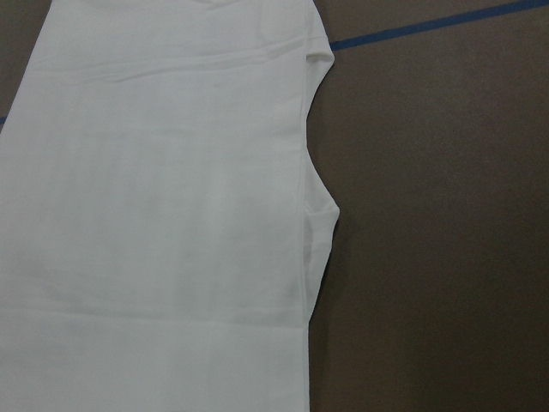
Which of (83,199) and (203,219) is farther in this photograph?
(83,199)

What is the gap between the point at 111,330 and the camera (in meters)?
0.28

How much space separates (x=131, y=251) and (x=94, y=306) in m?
0.05

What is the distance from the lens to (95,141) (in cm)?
36.9

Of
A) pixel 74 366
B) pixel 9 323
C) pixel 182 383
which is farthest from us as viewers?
pixel 9 323

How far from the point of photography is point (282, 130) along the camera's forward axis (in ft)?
1.02

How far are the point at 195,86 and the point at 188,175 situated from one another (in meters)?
0.10

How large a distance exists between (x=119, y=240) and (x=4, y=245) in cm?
11.7

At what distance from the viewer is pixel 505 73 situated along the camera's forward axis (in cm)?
28.2

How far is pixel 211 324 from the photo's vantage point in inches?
10.32

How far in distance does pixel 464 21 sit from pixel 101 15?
0.39m

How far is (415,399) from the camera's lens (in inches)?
8.40

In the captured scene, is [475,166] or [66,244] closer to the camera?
[475,166]

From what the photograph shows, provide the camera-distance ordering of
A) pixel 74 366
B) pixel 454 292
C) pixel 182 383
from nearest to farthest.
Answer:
pixel 454 292
pixel 182 383
pixel 74 366

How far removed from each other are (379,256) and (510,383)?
94 mm

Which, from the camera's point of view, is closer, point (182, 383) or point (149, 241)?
point (182, 383)

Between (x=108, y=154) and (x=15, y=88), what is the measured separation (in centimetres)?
19.4

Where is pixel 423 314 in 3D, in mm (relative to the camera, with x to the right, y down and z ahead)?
(86, 64, 230)

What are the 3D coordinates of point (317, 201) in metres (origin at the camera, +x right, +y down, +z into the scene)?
(0.030, -0.002, 0.279)

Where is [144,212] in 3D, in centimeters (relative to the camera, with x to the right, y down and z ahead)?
(-10.5, 0.6, 31.7)

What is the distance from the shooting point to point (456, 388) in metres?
0.21

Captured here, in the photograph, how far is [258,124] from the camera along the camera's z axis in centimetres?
32.2

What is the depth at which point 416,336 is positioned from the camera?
0.742 ft
